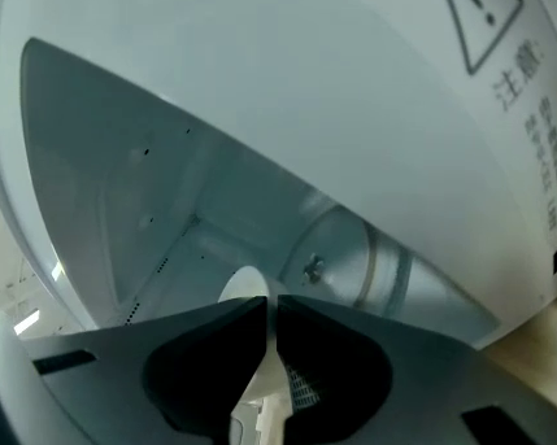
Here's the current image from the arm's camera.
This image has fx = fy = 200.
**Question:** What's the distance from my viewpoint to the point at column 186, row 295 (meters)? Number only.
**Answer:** 0.279

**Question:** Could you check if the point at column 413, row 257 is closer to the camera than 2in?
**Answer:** No.

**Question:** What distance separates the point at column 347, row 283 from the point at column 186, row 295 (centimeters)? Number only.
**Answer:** 23.5

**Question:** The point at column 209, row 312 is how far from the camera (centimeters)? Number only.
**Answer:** 6.6

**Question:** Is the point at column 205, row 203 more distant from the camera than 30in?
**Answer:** No.

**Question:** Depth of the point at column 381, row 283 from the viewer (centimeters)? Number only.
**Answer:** 13.8

